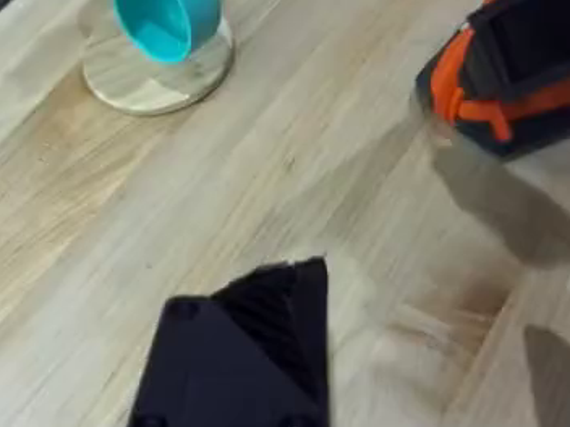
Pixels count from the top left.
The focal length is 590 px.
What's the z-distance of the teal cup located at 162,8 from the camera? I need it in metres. Approximately 0.36 metres
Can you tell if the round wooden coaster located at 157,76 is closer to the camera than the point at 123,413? No
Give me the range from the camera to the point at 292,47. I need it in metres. Approximately 0.40 metres
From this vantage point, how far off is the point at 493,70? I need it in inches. Approximately 9 inches
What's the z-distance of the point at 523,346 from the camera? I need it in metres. Approximately 0.29 metres
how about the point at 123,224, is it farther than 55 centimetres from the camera No
